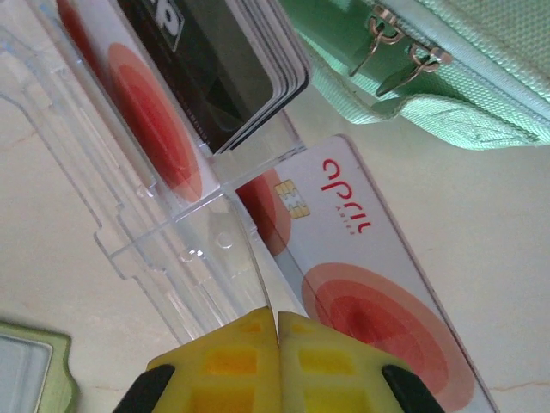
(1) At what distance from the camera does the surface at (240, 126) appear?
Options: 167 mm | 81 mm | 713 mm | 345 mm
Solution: 81 mm
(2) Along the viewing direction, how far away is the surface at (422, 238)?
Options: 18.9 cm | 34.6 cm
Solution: 18.9 cm
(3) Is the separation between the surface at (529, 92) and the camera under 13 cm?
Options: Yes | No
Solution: Yes
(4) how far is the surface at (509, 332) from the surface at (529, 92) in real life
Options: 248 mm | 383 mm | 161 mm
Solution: 161 mm
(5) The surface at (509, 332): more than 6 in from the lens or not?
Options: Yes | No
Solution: Yes
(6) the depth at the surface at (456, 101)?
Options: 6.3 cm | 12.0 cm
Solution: 12.0 cm
